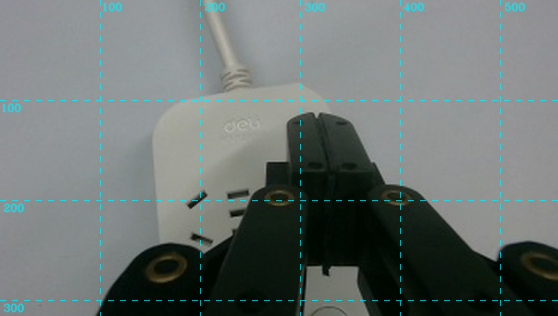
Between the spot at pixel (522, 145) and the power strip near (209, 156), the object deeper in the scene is the spot at pixel (522, 145).
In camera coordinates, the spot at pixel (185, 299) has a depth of 0.056 m.
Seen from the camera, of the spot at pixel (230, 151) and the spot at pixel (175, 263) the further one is the spot at pixel (230, 151).
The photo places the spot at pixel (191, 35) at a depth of 0.181 m.
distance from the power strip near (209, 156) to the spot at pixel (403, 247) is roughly 0.085 m
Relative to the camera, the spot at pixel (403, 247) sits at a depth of 0.061 m.
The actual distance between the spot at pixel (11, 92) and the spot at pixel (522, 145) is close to 0.247 m.
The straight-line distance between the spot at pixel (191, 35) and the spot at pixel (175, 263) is 0.146 m.
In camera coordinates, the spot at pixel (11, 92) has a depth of 0.172 m.
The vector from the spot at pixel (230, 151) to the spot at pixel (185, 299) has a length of 0.078 m.
